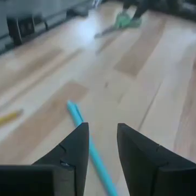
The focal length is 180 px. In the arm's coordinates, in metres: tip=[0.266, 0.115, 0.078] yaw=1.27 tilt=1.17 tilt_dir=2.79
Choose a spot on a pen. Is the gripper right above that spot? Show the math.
Pen: at (96, 157)
Where the gripper would land: (85, 188)
Gap right in the picture ≈ 0.012 m
Gap up in the picture ≈ 0.032 m
Picture right, in the arm's axes = (cos(yaw), sin(yaw)) = (cos(1.27), sin(1.27)) = (0.296, 0.955)
Picture up, in the arm's axes = (-sin(yaw), cos(yaw)) = (-0.955, 0.296)
Move = gap right · picture right + gap up · picture up = 0.012 · (0.296, 0.955) + 0.032 · (-0.955, 0.296) = (-0.027, 0.021) m
Target = tip + move = (0.266, 0.115) + (-0.027, 0.021) = (0.239, 0.136) m
Length of the move = √((-0.027)² + 0.021²) = 0.034 m
Lined up (within 0.02 m)? 0.034 ≥ 0.02, so no
